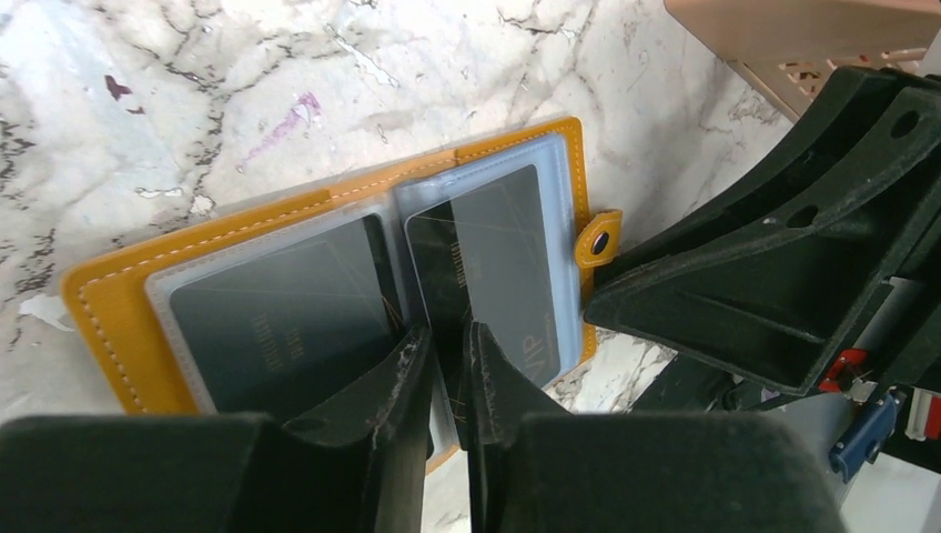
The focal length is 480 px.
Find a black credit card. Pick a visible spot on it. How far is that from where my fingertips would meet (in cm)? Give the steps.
Where the fingertips would meet: at (451, 333), depth ≈ 14.9 cm
Black credit card: at (289, 319), depth ≈ 12.2 cm
Ahead = object depth − fingertip depth = 12.2 − 14.9 = -2.7 cm
Right of the fingertips ≈ -4.0 cm
Down from the fingertips ≈ -0.7 cm
Distance = √(ahead² + right² + down²) = √((-2.7)² + (-4.0)² + (-0.7)²) = 4.9 cm
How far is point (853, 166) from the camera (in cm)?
13.7
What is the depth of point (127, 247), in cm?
10.2
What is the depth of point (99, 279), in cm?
9.8
